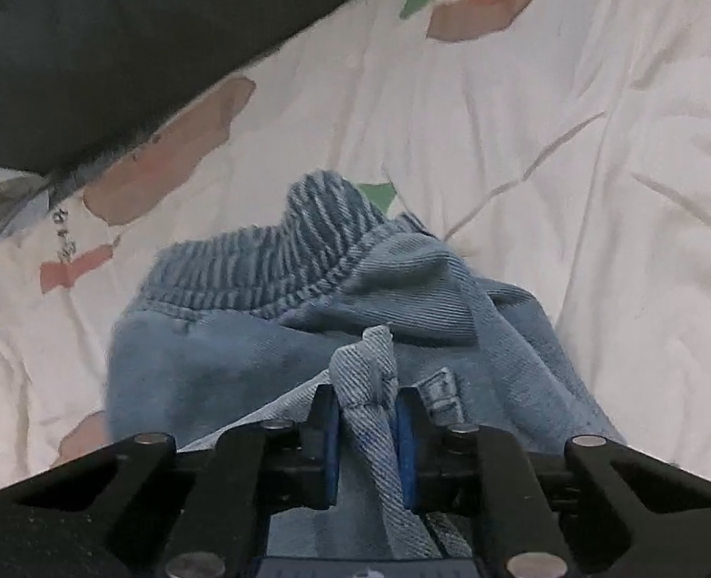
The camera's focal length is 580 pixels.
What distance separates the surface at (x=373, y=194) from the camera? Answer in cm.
about 31.5cm

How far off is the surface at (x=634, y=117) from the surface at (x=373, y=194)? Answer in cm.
about 14.4cm

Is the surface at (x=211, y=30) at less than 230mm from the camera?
no

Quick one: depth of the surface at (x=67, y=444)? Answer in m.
about 0.360m

